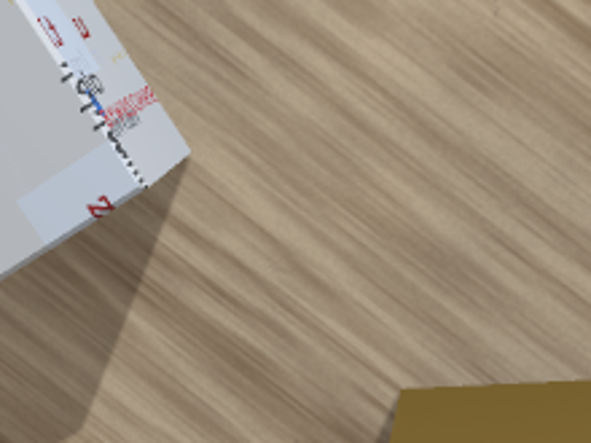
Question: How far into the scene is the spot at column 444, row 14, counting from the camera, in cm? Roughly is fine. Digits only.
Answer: 16

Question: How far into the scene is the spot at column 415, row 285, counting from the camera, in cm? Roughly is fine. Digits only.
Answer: 17

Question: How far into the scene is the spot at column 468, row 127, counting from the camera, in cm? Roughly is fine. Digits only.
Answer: 16

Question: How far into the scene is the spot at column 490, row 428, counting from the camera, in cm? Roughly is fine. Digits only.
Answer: 16

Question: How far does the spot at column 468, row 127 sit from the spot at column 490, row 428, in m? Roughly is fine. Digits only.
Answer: 0.04

